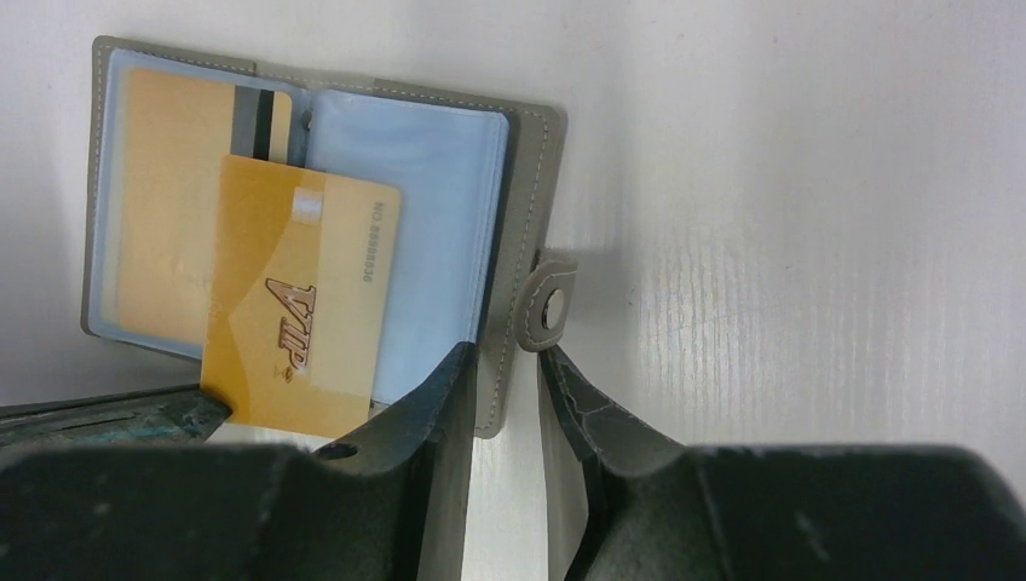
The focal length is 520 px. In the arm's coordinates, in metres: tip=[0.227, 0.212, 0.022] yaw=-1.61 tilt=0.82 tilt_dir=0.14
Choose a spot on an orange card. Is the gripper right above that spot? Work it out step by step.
Orange card: pixel (303, 309)
Where the gripper would land: (513, 343)
Error right in the image ≈ -0.065 m
Error up in the image ≈ 0.010 m
Image right, in the arm's axes = (cos(yaw), sin(yaw)) = (cos(-1.61), sin(-1.61)) = (-0.039, -0.999)
Image up, in the arm's axes = (-sin(yaw), cos(yaw)) = (0.999, -0.039)
Move = error right · image right + error up · image up = -0.065 · (-0.039, -0.999) + 0.010 · (0.999, -0.039) = (0.013, 0.065) m
Target = tip + move = (0.227, 0.212) + (0.013, 0.065) = (0.240, 0.277) m
Distance to move = √(0.013² + 0.065²) = 0.066 m
Lined up (within 0.02 m)? 0.066 ≥ 0.02, so no
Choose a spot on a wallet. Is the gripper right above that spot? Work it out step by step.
Wallet: pixel (424, 170)
Where the gripper would land: (513, 343)
Error right in the image ≈ -0.024 m
Error up in the image ≈ 0.052 m
Image right, in the arm's axes = (cos(yaw), sin(yaw)) = (cos(-1.61), sin(-1.61)) = (-0.039, -0.999)
Image up, in the arm's axes = (-sin(yaw), cos(yaw)) = (0.999, -0.039)
Move = error right · image right + error up · image up = -0.024 · (-0.039, -0.999) + 0.052 · (0.999, -0.039) = (0.053, 0.022) m
Target = tip + move = (0.227, 0.212) + (0.053, 0.022) = (0.280, 0.234) m
Distance to move = √(0.053² + 0.022²) = 0.057 m
Lined up (within 0.02 m)? 0.057 ≥ 0.02, so no
